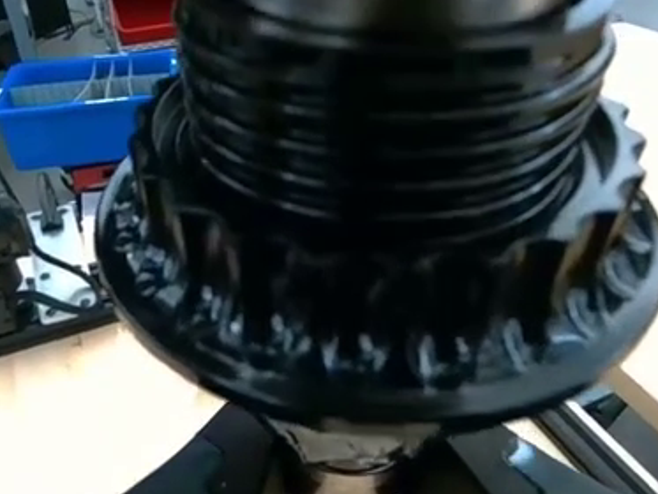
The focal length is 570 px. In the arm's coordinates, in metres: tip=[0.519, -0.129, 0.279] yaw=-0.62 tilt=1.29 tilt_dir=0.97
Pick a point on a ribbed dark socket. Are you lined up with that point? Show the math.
Ribbed dark socket: at (380, 230)
Spot straight below the gripper: below the image
Offset right in the image ≈ 0.002 m
Offset up in the image ≈ -0.025 m (measured parallel to the ground, though from here the point appears above the landing spot)
Image right, in the arm's axes = (cos(yaw), sin(yaw)) = (cos(-0.62), sin(-0.62)) = (0.814, -0.581)
Image up, in the arm's axes = (-sin(yaw), cos(yaw)) = (0.581, 0.814)
Move = offset right * image right + offset up * image up = 0.002 * (0.814, -0.581) + (-0.025) * (0.581, 0.814) = (-0.013, -0.022) m
Target = tip + move = (0.519, -0.129) + (-0.013, -0.022) = (0.506, -0.151) m
Length of the move = sqrt((-0.013)^2 + (-0.022)^2) = 0.026 m
Lined up (within 0.02 m)? 0.026 >= 0.02, so no
